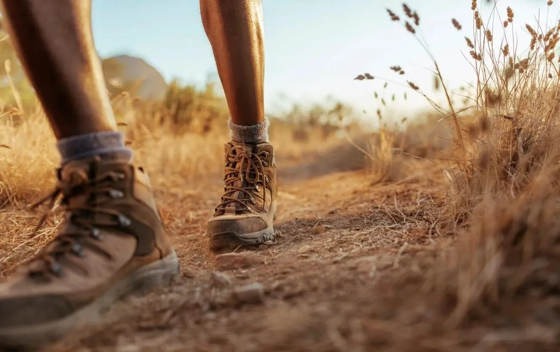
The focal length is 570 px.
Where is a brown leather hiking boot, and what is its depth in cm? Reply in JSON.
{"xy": [246, 197], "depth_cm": 99.5}
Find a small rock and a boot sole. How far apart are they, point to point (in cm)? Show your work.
Small rock: at (237, 260), depth: about 85.6 cm
Boot sole: at (241, 239), depth: about 94.3 cm
Gap in the image plane: about 2.2 cm
Depth gap = 94.3 - 85.6 = 8.7 cm
Distance = sqrt(gap in the image plane^2 + depth gap^2) = sqrt(2.2^2 + 8.7^2) = 9.0 cm
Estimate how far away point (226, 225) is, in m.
0.94
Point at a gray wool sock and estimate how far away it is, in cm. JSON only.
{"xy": [94, 146], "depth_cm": 72.2}
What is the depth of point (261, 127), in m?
1.02
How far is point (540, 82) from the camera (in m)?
0.93
